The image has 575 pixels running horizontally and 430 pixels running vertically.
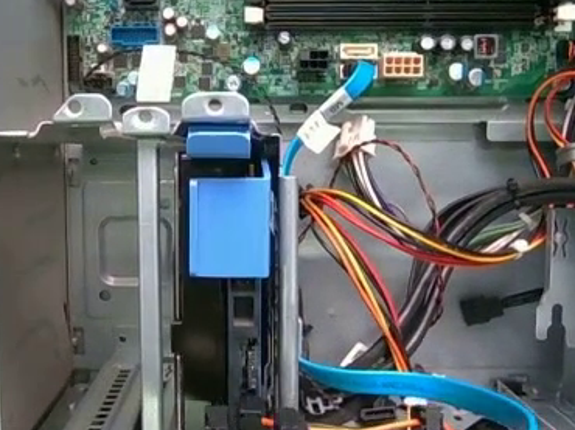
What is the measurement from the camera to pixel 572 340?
276 millimetres

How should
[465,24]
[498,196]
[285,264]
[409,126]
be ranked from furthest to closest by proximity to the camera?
[409,126] > [465,24] > [498,196] > [285,264]

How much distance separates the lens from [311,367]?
220 millimetres

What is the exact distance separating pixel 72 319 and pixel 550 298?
0.746 feet

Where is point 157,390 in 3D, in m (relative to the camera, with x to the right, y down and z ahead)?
(-0.036, 0.048, 0.168)

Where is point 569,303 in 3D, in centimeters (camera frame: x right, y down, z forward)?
(11.9, 3.7, 27.5)

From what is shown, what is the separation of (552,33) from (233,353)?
9.13 inches

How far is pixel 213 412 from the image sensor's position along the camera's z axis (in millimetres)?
150

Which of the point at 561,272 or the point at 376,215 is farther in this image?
the point at 561,272

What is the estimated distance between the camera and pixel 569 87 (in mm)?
305

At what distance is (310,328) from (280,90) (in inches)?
4.84

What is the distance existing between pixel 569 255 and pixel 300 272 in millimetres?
124

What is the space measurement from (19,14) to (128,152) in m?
0.09

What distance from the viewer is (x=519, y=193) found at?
0.885 feet

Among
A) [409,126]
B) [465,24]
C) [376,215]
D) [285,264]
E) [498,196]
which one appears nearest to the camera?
[285,264]

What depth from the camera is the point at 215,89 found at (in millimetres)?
295

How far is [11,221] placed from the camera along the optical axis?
8.82 inches

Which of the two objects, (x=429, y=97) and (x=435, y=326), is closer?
(x=429, y=97)

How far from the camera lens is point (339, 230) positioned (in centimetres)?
25.6

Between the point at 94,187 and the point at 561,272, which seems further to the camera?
the point at 94,187

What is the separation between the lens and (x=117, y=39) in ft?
0.93

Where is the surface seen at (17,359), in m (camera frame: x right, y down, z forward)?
(-0.101, 0.054, 0.222)

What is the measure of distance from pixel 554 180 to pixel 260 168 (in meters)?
0.15
